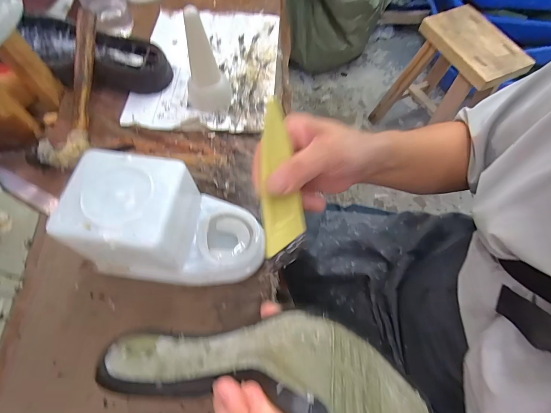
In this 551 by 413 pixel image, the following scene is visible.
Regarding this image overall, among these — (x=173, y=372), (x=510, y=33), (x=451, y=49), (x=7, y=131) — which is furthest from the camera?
(x=510, y=33)

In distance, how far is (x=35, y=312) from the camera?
1.154ft

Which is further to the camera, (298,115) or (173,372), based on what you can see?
(298,115)

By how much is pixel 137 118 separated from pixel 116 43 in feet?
0.414

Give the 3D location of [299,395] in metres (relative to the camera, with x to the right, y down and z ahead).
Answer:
(0.013, 0.105, 0.169)

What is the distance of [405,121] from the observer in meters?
1.344

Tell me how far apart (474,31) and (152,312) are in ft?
3.878

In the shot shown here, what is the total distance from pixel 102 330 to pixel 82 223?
143mm

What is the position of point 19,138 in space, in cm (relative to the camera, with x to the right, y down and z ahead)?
(-36.9, -9.8, 43.7)

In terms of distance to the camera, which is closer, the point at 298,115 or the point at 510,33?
the point at 298,115

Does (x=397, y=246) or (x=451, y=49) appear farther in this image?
(x=451, y=49)

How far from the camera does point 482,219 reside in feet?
0.970

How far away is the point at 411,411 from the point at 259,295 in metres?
0.209

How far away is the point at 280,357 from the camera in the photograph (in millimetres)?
190

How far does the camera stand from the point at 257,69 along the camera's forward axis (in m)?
0.526

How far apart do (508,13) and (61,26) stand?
141.5 cm

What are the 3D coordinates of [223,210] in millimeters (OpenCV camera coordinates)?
(-64, 5, 375)

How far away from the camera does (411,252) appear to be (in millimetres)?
486

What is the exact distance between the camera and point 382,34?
149.0cm

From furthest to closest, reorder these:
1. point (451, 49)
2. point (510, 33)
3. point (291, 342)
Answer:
point (510, 33), point (451, 49), point (291, 342)

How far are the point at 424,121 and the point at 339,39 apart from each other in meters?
0.521

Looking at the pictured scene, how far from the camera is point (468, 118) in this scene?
36.6cm

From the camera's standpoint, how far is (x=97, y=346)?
33.7 cm
